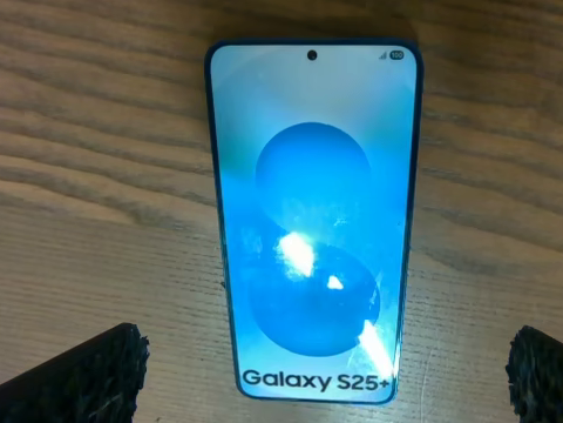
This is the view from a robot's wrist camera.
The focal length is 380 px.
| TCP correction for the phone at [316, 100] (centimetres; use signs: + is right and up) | [0, 5] |
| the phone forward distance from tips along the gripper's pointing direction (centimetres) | 7 |
